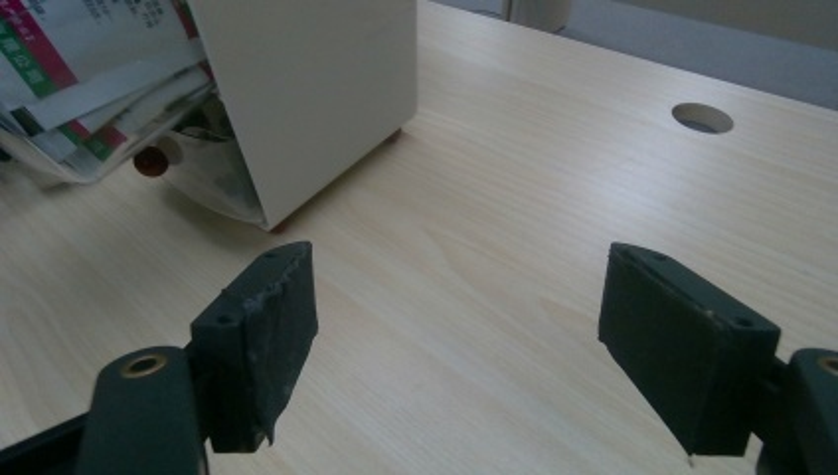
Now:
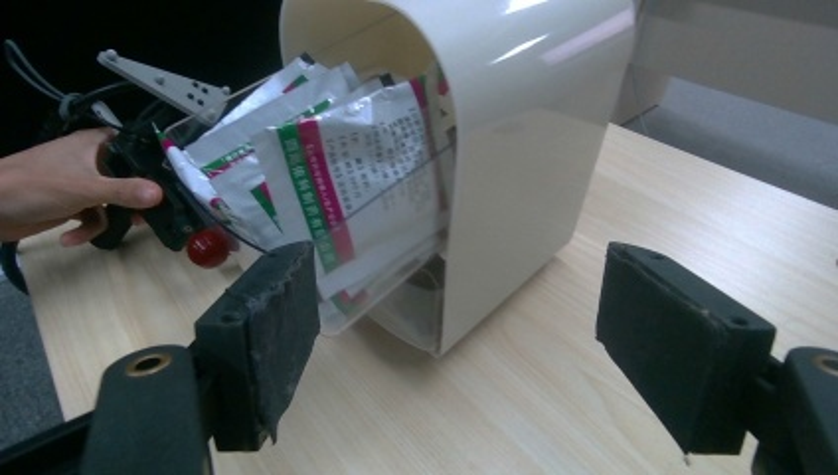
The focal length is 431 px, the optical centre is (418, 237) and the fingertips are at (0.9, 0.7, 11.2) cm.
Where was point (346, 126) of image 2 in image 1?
out of view
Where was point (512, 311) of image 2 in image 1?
[358, 185]
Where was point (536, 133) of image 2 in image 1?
out of view
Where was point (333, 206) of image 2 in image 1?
[13, 7]
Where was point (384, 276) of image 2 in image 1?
[137, 111]
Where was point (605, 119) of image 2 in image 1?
out of view
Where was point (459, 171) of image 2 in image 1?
out of view
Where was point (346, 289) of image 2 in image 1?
[78, 120]
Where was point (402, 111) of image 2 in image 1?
out of view
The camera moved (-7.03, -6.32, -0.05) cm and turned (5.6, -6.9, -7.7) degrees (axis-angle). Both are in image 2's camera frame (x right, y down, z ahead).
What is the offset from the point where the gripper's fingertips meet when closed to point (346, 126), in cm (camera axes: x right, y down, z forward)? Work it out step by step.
Same point in image 1: out of view, so can't triangulate
Depth by eye: about 14.9 cm
Right of the camera = (x - centre x) * depth / focal length = (346 - 418) * 14.9 / 431 = -2.5 cm
Down from the camera = (y - centre y) * depth / focal length = (126 - 237) * 14.9 / 431 = -3.8 cm
From the fingertips = (right, down, depth) - fingertips = (-2.5, -3.8, 14.9) - (0.9, 0.7, 11.2) = (-3.4, -4.5, 3.7) cm
Would the fingertips close on that exact spot? no
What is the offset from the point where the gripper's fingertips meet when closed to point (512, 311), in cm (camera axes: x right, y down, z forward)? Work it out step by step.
Same point in image 1: (358, 185)
Lens distortion: small
With the camera's turn undone = (358, 185) rotated by (-5.6, 6.9, 7.7) degrees = (415, 224)
Parallax in x = 415 - 512 = -97 px
Pixels from centre = 415 - 418 = -3 px
Depth = (focal length * move right - pixels from centre * move ahead) / parallax = (431 * (-7.03) - (-3) * (-0.05)) / (-97) = (-3029.93 - 0.15) / (-97) = -3030.08 / (-97) = 31.2 cm
Right of the camera = (x - centre x) * depth / focal length = (512 - 418) * 31.2 / 431 = 6.8 cm
Down from the camera = (y - centre y) * depth / focal length = (311 - 237) * 31.2 / 431 = 5.4 cm
From the fingertips = (right, down, depth) - fingertips = (6.8, 5.4, 31.2) - (0.9, 0.7, 11.2) = (5.9, 4.7, 20.0) cm
Would the fingertips close on that exact spot? no
